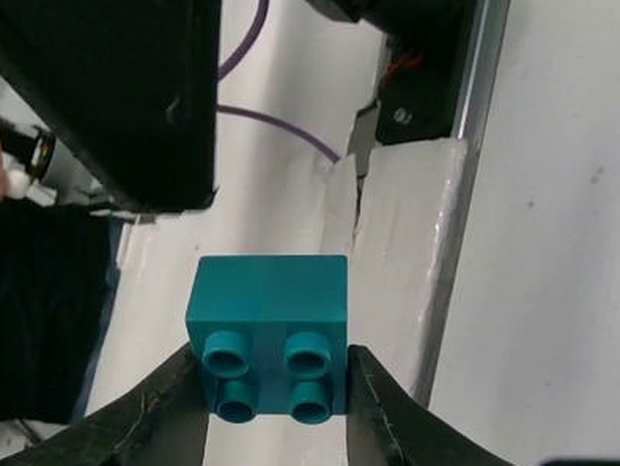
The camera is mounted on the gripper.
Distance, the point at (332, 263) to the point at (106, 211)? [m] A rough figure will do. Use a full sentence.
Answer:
The Euclidean distance from the point at (332, 263) to the point at (106, 211) measures 0.97 meters.
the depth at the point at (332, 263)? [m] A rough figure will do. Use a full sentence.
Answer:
Measured from the camera, the point at (332, 263) is 0.13 meters away.
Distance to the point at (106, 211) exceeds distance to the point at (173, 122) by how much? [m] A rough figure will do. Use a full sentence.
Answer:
From the camera, the point at (106, 211) is more distant than the point at (173, 122) by 0.94 meters.
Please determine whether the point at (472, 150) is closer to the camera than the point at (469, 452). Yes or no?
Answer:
no
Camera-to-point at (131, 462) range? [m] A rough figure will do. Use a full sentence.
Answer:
The distance between the camera and the point at (131, 462) comes out to 0.08 meters.
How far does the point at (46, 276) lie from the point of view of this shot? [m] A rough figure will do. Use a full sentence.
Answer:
From where the picture was taken, the point at (46, 276) is about 0.92 meters away.
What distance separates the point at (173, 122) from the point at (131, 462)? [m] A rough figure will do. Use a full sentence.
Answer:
In the real scene, the point at (173, 122) and the point at (131, 462) are separated by 0.05 meters, point to point.
